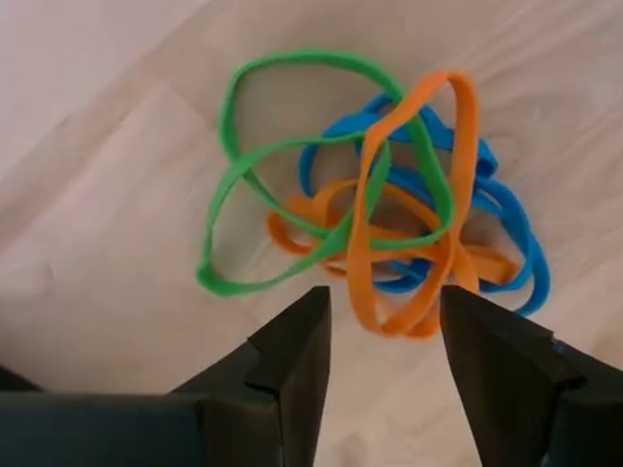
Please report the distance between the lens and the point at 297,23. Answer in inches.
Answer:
~4.4 inches
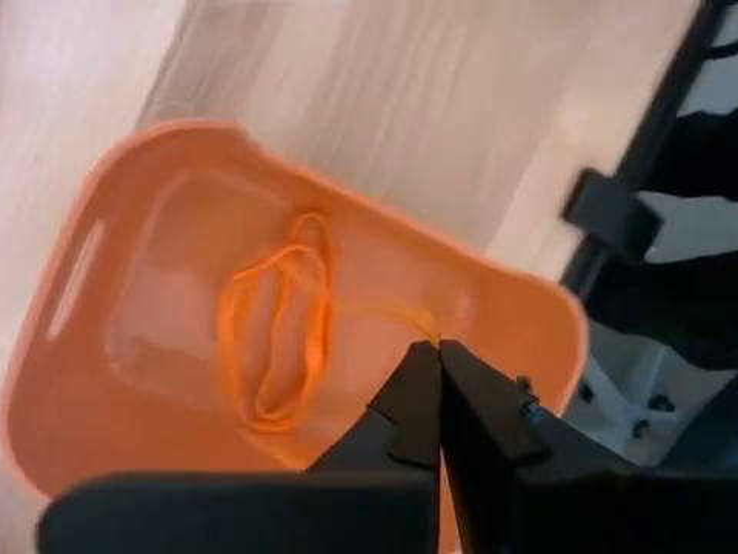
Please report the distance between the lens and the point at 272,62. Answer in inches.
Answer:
~6.6 inches
